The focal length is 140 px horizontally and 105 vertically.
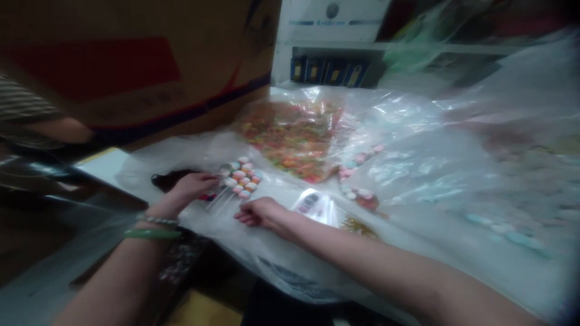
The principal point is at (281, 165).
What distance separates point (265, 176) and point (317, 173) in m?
0.155

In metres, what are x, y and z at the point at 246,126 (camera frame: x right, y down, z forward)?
(-0.138, -0.202, 0.567)

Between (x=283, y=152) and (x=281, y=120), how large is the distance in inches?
7.47

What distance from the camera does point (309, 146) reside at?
21.24 inches

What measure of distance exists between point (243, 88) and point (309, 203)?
0.598m

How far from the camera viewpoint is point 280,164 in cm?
45.1

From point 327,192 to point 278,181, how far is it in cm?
14.2

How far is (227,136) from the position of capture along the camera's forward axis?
512mm

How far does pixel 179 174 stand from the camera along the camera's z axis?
42.8 centimetres

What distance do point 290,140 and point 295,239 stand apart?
431mm

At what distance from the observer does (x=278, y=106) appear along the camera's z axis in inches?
22.11

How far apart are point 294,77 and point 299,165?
3.773ft

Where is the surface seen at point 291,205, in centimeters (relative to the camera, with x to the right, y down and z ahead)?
(2.5, 13.5, 36.7)

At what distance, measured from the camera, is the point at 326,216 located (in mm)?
349

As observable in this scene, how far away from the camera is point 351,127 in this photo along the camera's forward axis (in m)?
0.493

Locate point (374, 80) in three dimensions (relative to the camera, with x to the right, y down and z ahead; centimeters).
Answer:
(61.8, -75.0, 95.9)

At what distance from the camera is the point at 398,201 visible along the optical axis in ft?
0.615

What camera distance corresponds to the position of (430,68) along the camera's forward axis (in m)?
0.728
